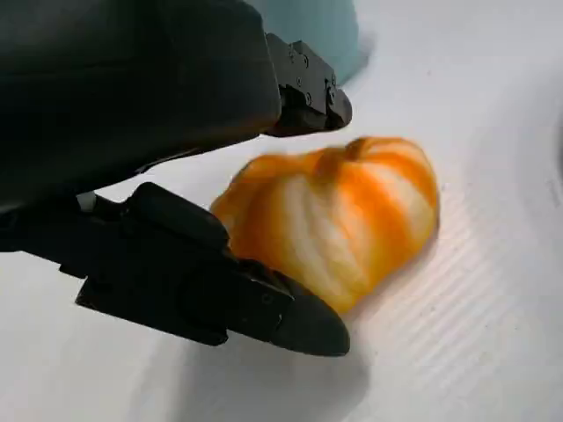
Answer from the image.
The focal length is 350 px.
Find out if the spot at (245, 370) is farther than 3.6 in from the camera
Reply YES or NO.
YES
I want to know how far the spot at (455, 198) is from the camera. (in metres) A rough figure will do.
0.15 m
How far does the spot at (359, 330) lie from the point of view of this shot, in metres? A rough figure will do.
0.14 m
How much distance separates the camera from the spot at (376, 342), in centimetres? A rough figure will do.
13 cm
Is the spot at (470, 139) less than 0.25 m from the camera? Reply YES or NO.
YES
